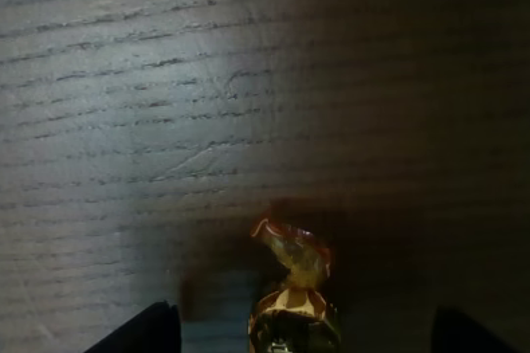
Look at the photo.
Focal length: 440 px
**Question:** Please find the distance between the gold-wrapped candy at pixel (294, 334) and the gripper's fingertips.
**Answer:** Approx. 1.1 cm.

